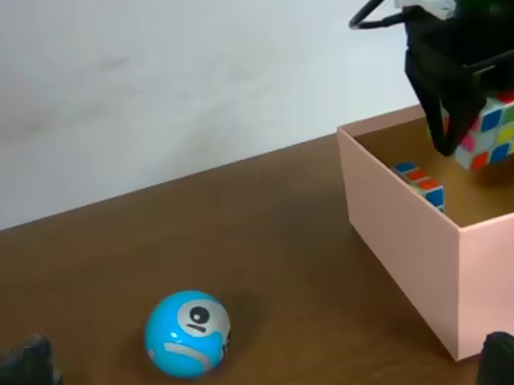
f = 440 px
To widen the gap between the multicoloured checkered block @ (496,138) and the blue ball @ (187,322) by moving only the multicoloured checkered block @ (496,138), should it be shoved left or right in the image? Answer in JSON.

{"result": "right"}

To crop this photo so the multicoloured checkered block @ (496,138) stays in but the blue ball @ (187,322) is cut off, which side should I trim from, right or left? Answer in JSON.

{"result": "left"}

